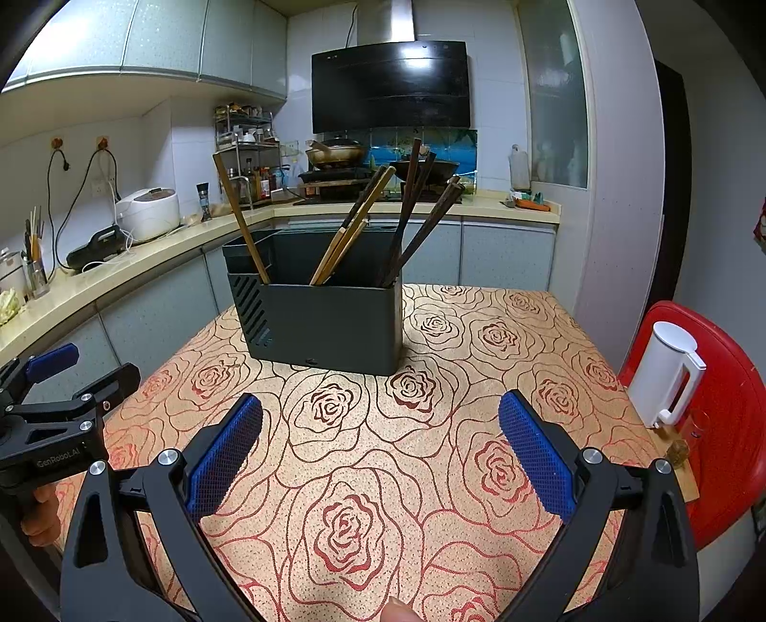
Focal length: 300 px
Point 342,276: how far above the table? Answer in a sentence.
Its height is 10.8 centimetres.
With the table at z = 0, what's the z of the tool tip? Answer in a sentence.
The tips are 13.3 centimetres up.
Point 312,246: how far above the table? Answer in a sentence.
It's 14.5 centimetres up.
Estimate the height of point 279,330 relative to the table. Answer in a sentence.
It's 5.2 centimetres up.
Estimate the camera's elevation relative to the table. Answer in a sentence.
It's 22.5 centimetres up.
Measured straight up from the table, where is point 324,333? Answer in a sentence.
Its height is 5.4 centimetres.
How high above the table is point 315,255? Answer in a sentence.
Its height is 13.4 centimetres.
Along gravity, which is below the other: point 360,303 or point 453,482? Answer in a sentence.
Point 453,482 is lower.
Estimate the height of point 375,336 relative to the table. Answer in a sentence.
It's 5.6 centimetres up.
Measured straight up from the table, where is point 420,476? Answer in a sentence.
It's 0.0 centimetres up.
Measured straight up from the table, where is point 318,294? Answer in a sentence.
Its height is 10.4 centimetres.
